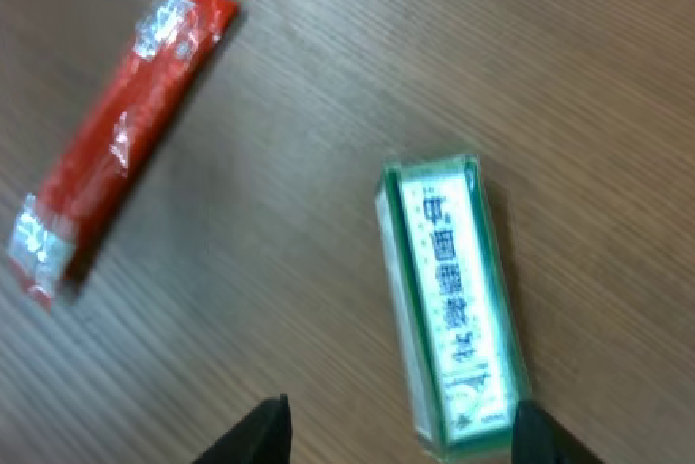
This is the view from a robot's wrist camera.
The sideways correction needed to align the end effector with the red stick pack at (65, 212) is 14.1 centimeters to the left.
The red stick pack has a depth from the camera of 21.4 centimeters.
